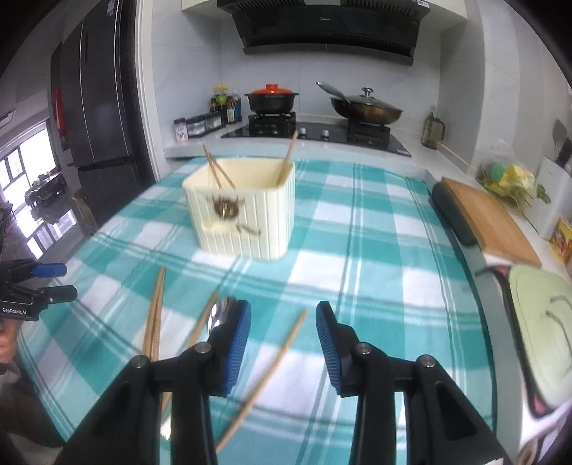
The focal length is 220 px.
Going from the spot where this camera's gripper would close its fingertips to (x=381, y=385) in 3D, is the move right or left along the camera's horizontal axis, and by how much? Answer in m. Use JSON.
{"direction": "right", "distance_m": 0.031}

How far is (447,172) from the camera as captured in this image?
0.582 m

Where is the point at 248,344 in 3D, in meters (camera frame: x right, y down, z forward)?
(-0.041, 0.119, 0.248)

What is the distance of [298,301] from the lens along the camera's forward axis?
11.72 inches

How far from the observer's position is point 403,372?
0.066m

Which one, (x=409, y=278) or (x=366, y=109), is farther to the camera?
(x=366, y=109)

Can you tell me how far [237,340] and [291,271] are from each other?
256mm

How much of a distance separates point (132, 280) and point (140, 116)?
747 millimetres

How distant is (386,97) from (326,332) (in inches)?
50.74

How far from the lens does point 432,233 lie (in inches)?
16.21

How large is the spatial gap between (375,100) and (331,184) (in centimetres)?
52.3

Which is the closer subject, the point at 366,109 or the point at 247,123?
the point at 366,109

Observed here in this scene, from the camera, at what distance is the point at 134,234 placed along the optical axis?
42.1cm

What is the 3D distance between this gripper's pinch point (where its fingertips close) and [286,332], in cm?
14.9

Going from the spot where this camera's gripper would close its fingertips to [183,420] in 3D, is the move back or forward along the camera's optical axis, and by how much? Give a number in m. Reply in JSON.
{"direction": "back", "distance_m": 0.087}

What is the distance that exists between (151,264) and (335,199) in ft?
1.394

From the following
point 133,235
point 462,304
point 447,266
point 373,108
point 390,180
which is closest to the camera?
point 462,304

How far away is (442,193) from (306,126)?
2.424 feet

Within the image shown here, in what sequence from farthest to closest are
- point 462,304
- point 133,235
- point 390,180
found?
point 390,180 > point 133,235 > point 462,304

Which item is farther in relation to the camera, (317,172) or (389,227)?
(317,172)

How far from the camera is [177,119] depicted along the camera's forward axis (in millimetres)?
762

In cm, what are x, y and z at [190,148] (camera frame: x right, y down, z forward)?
(-37.4, -40.1, 77.8)

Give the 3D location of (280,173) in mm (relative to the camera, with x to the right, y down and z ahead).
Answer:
(-2, -129, 368)

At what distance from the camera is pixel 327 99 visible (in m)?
1.004

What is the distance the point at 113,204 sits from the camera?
1057 millimetres

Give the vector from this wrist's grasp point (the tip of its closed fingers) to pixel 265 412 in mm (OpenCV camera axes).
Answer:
(-19, 138, 54)

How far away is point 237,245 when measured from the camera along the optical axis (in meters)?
0.348
